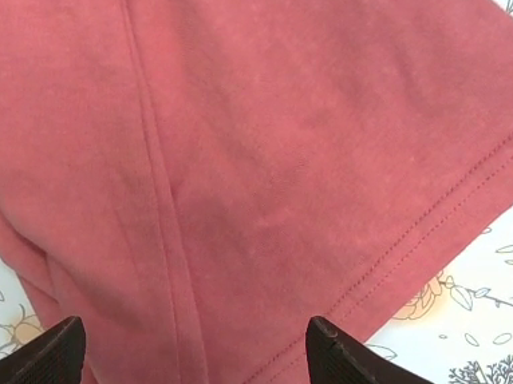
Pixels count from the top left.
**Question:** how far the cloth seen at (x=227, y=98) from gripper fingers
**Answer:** 9.4 cm

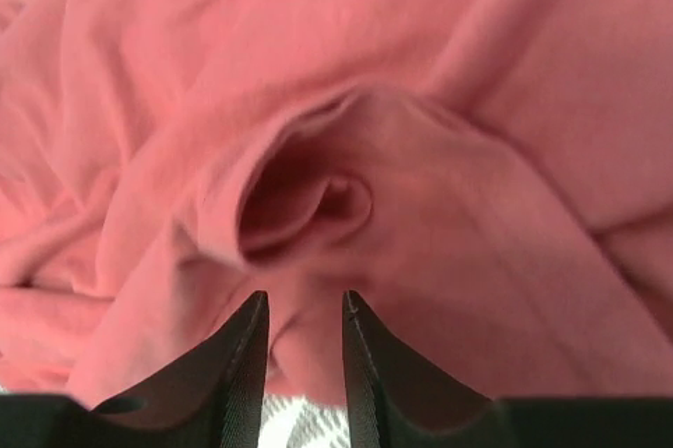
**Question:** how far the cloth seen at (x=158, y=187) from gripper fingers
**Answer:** 9.2 cm

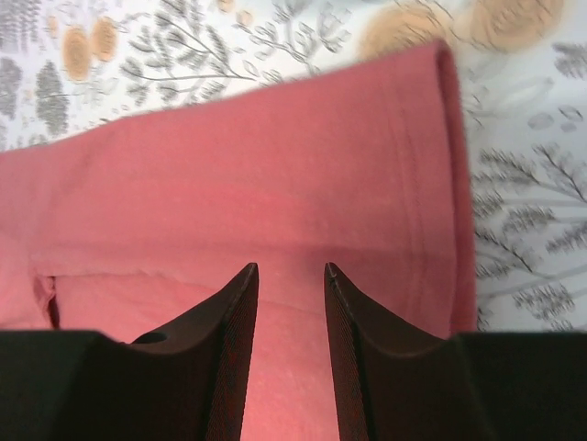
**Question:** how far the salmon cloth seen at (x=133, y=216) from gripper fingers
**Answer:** 16.7 cm

